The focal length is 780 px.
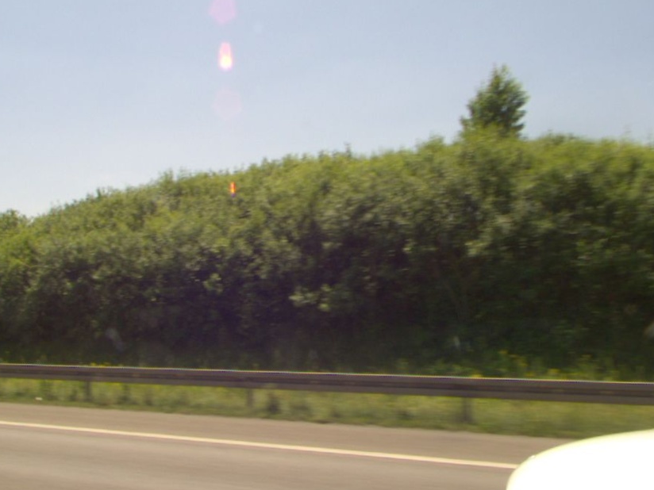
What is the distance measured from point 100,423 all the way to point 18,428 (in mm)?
1320

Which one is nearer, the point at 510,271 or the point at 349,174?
the point at 510,271

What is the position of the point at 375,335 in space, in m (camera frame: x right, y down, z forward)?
(1.44, 2.63, 23.65)

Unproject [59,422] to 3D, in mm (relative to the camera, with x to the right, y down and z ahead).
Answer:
(-4415, 2791, 12268)

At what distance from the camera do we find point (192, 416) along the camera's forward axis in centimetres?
1346

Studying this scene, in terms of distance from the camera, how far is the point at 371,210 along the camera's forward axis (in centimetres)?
2356

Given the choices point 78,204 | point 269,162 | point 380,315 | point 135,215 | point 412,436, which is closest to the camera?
point 412,436

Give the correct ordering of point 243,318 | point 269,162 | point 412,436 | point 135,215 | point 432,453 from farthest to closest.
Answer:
point 269,162 → point 135,215 → point 243,318 → point 412,436 → point 432,453

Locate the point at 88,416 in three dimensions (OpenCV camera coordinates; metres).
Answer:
(-4.20, 2.89, 13.19)

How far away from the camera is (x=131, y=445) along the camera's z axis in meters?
9.84

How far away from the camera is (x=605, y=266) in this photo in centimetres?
2001

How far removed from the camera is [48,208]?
34.1 m

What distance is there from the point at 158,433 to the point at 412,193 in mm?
12653

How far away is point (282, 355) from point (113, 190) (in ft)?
47.9

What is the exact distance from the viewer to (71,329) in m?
28.1

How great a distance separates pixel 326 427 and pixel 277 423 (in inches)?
36.8

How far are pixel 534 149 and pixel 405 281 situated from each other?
5.50 m

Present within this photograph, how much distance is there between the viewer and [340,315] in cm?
2648

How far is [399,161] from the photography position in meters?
25.6

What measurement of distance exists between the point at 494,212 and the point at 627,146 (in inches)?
161

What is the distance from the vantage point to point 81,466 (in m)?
8.23

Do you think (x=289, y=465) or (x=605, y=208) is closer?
(x=289, y=465)

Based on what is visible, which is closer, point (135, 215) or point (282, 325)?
point (282, 325)
